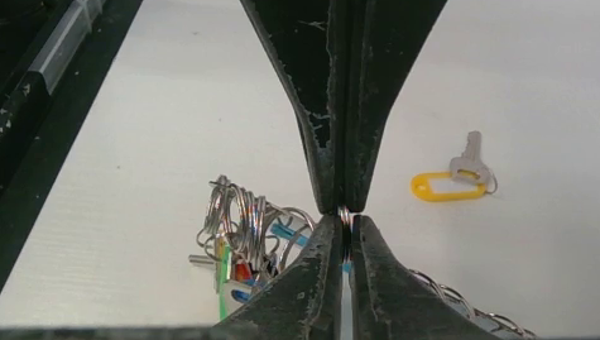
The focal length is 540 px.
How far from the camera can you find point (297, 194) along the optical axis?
32.3cm

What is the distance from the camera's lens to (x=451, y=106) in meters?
0.39

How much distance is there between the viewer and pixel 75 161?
0.33 metres

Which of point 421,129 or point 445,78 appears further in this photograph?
point 445,78

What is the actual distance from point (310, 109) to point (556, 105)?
34.4cm

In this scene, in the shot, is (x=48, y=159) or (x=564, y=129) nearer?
(x=48, y=159)

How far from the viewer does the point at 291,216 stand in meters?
0.30

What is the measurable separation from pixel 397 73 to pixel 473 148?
268 millimetres

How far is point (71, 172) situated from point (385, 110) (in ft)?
0.85

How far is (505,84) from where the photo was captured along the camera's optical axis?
0.41 meters

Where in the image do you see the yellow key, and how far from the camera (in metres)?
(450, 183), 0.334 metres

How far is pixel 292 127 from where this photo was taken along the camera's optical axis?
1.184 feet

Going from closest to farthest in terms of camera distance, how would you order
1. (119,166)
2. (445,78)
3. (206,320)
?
(206,320), (119,166), (445,78)

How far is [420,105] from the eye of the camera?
15.13 inches

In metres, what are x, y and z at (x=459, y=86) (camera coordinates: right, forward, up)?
(0.122, 0.403, 0.063)

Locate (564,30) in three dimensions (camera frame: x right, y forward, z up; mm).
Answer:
(239, 468, 126)

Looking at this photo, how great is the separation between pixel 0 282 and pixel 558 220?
0.31 metres

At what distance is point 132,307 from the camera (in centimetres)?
26.9
